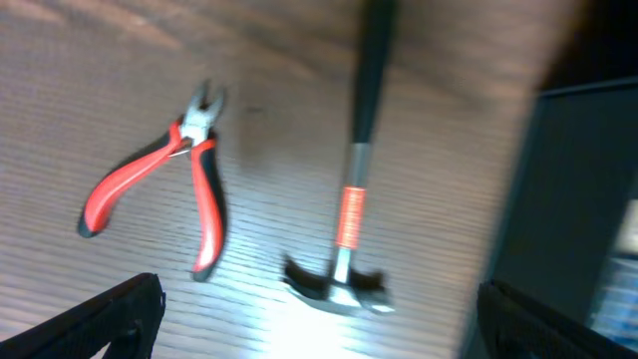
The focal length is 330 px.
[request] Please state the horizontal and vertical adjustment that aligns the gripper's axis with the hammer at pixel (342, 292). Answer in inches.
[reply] right: 0.5 inches, down: 2.8 inches
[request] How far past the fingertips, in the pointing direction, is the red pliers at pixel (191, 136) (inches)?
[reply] about 3.7 inches
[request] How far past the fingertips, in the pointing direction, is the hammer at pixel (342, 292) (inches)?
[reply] about 2.8 inches
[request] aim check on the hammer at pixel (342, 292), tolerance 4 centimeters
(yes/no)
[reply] no
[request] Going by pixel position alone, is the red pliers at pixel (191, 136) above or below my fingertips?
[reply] above
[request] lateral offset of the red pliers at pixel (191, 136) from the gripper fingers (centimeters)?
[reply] left: 6.9 centimeters
